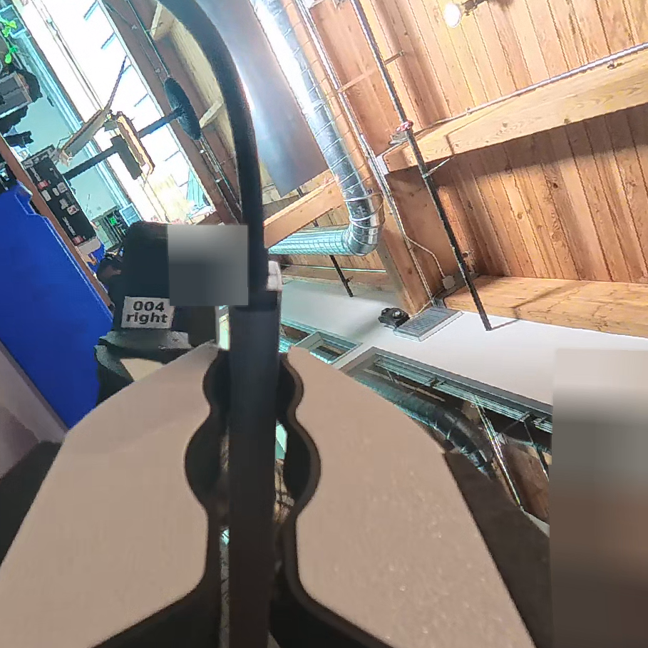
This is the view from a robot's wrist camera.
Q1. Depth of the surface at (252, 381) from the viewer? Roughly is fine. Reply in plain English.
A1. The depth at the surface at (252, 381) is 12cm.

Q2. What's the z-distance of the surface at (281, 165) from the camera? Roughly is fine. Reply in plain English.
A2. In this image, the depth of the surface at (281, 165) is roughly 468cm.

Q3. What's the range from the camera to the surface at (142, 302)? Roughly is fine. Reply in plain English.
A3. The camera is separated from the surface at (142, 302) by 42cm.

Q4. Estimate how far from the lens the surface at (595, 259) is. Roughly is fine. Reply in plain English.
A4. The surface at (595, 259) has a depth from the camera of 385cm.

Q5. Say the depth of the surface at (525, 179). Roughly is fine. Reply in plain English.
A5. In this image, the depth of the surface at (525, 179) is roughly 401cm.

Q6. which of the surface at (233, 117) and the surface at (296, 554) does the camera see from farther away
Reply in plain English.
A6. Between the surface at (233, 117) and the surface at (296, 554), the more distant from the lens is the surface at (233, 117).

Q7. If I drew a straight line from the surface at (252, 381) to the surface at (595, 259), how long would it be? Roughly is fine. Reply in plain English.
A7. The distance of the surface at (252, 381) from the surface at (595, 259) is about 410cm.

